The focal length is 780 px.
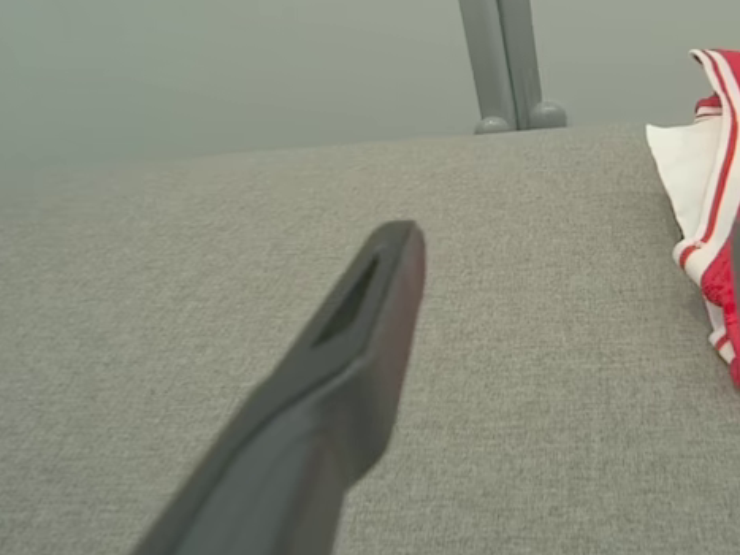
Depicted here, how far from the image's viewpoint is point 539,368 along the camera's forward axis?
11.09 inches

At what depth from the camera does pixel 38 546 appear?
0.935 feet

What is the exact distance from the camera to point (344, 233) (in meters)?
0.394

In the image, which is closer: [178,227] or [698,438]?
[698,438]

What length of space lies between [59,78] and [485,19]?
0.447m

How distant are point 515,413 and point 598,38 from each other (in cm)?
55.8

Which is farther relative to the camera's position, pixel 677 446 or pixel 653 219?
pixel 653 219

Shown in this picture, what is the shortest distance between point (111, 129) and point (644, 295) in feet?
2.371

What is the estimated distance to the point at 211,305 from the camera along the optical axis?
0.367 metres

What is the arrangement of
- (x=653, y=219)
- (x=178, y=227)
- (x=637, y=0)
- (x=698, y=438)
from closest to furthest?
(x=698, y=438), (x=653, y=219), (x=178, y=227), (x=637, y=0)

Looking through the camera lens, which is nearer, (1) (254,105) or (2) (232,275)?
(2) (232,275)

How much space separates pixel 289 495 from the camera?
7.3 cm

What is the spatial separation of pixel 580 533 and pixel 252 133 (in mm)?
689

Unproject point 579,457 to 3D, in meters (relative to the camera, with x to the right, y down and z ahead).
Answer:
(0.066, 0.058, 0.249)

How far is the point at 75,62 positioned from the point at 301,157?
46.4 cm

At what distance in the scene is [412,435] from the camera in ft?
0.901

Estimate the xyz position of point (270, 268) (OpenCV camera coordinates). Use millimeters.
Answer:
(-44, -5, 381)

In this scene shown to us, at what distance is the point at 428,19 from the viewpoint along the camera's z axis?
0.743 m

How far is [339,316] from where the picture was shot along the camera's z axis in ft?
0.300

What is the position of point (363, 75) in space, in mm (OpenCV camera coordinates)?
(-7, -202, 790)

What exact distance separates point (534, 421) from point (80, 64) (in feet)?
2.414

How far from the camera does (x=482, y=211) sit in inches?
15.06

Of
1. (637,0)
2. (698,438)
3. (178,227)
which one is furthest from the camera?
(637,0)
